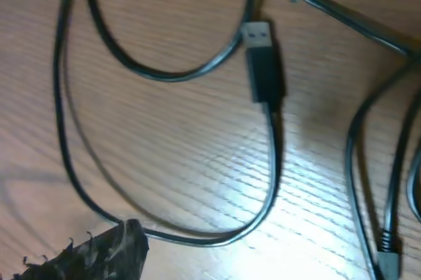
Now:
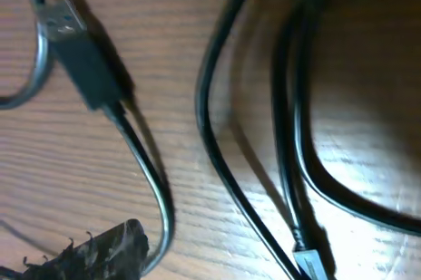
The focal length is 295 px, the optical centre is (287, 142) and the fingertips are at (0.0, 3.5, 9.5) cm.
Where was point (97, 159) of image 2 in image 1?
[225, 139]
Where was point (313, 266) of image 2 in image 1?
[389, 267]
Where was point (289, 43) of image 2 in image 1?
out of view
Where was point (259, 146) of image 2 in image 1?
[373, 163]
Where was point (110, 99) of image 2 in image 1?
[270, 99]
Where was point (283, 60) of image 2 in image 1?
[415, 109]
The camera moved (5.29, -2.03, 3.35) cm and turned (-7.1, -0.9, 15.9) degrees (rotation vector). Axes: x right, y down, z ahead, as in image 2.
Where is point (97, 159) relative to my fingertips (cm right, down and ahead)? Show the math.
Match in image 1: (225, 139)
Lens distortion: small
Without the rotation = (225, 139) rotated by (7.1, 0.9, -15.9) degrees = (226, 119)
Shift in x = 226 - 97 = 129 px
Pixels from centre = 226 - 287 = -61 px
Depth = (focal length × move right - pixels from centre × move ahead) / shift = (295 × 5.29 - (-61) × 3.35) / 129 = (1560.55 - (-204.35)) / 129 = 1764.9 / 129 = 13.7 cm
Right of the camera = (x - centre x) × depth / focal length = (97 - 287) × 13.7 / 295 = -8.8 cm
Down from the camera = (y - centre y) × depth / focal length = (159 - 142) × 13.7 / 295 = 0.8 cm
From the fingertips = (right, down, depth) - fingertips = (-8.8, 0.8, 13.7) - (0.0, 3.5, 9.5) = (-8.8, -2.7, 4.2) cm
Between the fingers? no
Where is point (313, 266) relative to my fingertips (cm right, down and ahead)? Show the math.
Match in image 1: (389, 267)
Lens distortion: small
Without the rotation = (389, 267) rotated by (7.1, 0.9, -15.9) degrees = (415, 195)
Shift in x = 415 - 313 = 102 px
Pixels from centre = 415 - 287 = 128 px
Depth = (focal length × move right - pixels from centre × move ahead) / shift = (295 × 5.29 - 128 × 3.35) / 102 = (1560.55 - 428.8) / 102 = 1131.75 / 102 = 11.1 cm
Right of the camera = (x - centre x) × depth / focal length = (313 - 287) × 11.1 / 295 = 1.0 cm
Down from the camera = (y - centre y) × depth / focal length = (266 - 142) × 11.1 / 295 = 4.7 cm
From the fingertips = (right, down, depth) - fingertips = (1.0, 4.7, 11.1) - (0.0, 3.5, 9.5) = (1.0, 1.2, 1.6) cm
Between the fingers? maybe
